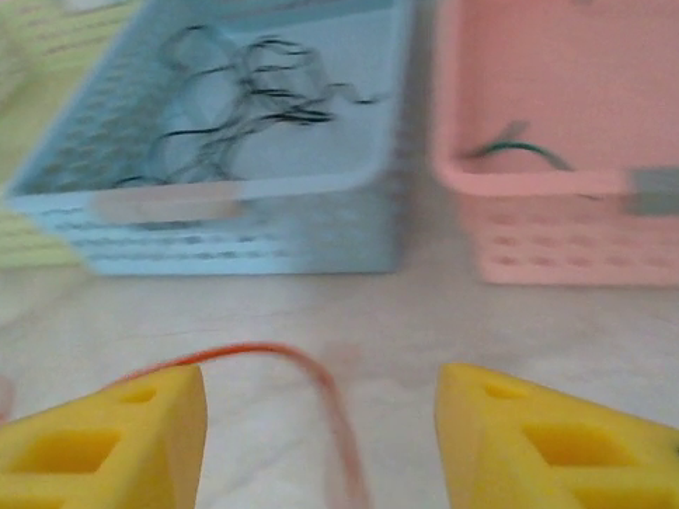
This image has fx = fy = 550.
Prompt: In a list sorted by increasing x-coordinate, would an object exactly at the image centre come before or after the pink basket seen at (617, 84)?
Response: before

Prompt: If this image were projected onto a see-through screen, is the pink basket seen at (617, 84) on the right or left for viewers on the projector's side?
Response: right

